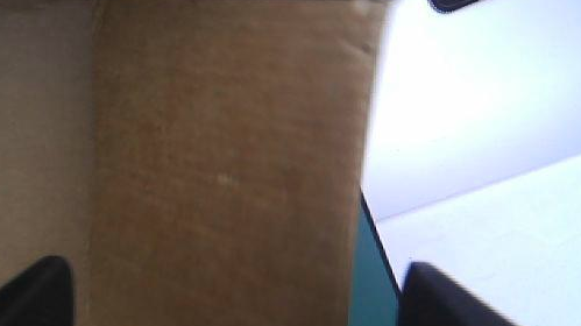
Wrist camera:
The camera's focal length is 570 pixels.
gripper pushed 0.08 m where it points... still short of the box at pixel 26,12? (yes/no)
yes

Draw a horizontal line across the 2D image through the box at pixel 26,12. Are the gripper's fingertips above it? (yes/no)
no

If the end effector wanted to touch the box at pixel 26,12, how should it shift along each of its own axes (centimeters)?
left by 9.4, then up by 3.9, then forward by 16.2

